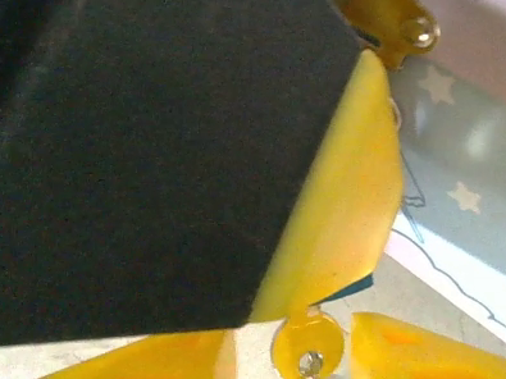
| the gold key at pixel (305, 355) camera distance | 90 mm. |
